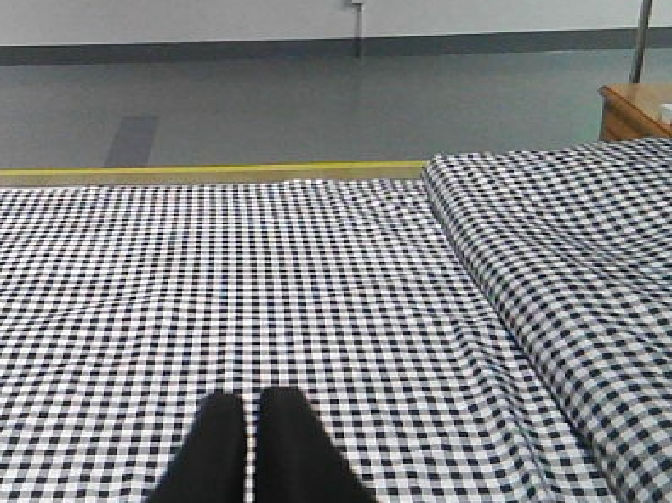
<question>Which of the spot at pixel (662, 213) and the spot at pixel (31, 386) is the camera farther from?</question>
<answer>spot at pixel (662, 213)</answer>
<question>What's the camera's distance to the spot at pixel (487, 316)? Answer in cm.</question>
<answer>106.8</answer>
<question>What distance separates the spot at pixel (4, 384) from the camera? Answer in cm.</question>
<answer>90.6</answer>
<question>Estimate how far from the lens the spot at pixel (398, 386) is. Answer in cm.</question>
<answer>93.6</answer>
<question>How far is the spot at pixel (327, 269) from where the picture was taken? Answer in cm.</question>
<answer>118.8</answer>
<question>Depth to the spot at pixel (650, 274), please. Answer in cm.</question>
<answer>104.6</answer>
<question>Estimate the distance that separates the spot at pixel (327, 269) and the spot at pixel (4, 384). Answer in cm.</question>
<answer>46.9</answer>
